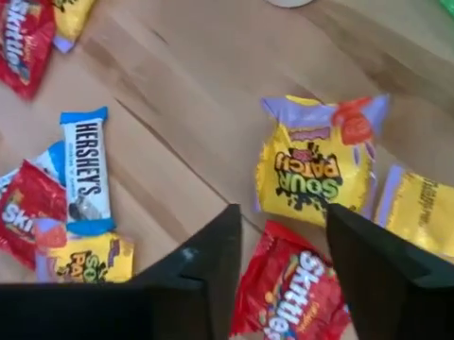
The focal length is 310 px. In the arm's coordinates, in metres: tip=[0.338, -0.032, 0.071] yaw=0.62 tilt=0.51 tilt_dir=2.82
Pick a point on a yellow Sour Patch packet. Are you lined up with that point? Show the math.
Yellow Sour Patch packet: at (314, 168)
Spot straight below the gripper: (317, 208)
Gap right in the image ≈ -0.002 m
Gap up in the image ≈ 0.022 m
Image right, in the arm's axes = (cos(yaw), sin(yaw)) = (cos(0.62), sin(0.62)) = (0.814, 0.581)
Image up, in the arm's axes = (-sin(yaw), cos(yaw)) = (-0.581, 0.814)
Move = gap right × image right + gap up × image up = -0.002 × (0.814, 0.581) + 0.022 × (-0.581, 0.814) = (-0.014, 0.017) m
Target = tip + move = (0.338, -0.032) + (-0.014, 0.017) = (0.324, -0.015) m
Length of the move = √((-0.014)² + 0.017²) = 0.022 m
Lined up (within 0.02 m)? 0.022 ≥ 0.02, so no
